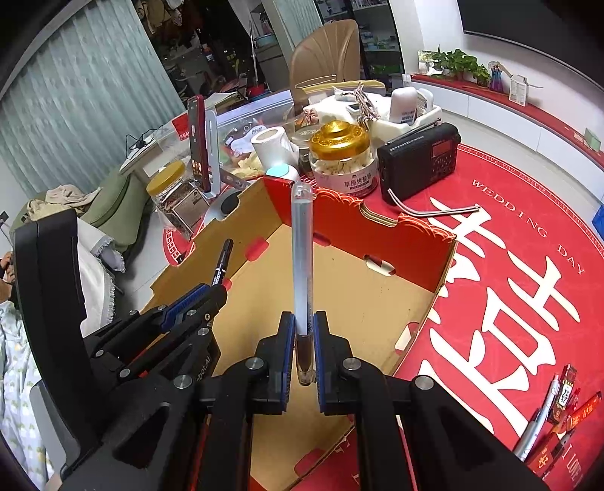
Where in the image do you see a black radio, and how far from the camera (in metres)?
(419, 162), 0.275 metres

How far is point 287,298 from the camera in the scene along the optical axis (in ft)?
0.90

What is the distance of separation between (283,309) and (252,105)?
1.305ft

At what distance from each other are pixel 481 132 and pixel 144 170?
81.89 inches

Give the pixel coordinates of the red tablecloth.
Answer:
[529,264]

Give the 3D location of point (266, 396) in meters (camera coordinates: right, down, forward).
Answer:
(-0.012, 0.045, 0.066)

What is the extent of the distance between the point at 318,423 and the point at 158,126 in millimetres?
2253

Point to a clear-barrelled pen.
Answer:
(302,257)

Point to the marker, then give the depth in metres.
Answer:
[223,264], 0.194 metres

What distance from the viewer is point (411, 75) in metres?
1.25

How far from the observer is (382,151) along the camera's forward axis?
0.26 m

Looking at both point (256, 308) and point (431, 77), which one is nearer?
point (256, 308)

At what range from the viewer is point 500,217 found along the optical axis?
246 mm

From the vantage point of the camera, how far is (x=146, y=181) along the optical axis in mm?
1026

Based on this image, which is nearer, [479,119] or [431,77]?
[479,119]

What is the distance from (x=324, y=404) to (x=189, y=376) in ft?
0.15

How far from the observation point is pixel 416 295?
227 millimetres

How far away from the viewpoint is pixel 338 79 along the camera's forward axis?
34.30 inches

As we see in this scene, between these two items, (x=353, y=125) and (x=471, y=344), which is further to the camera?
(x=353, y=125)

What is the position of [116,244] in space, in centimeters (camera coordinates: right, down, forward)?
(-109.9, -8.1, 103.0)

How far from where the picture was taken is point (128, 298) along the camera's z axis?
1.07m
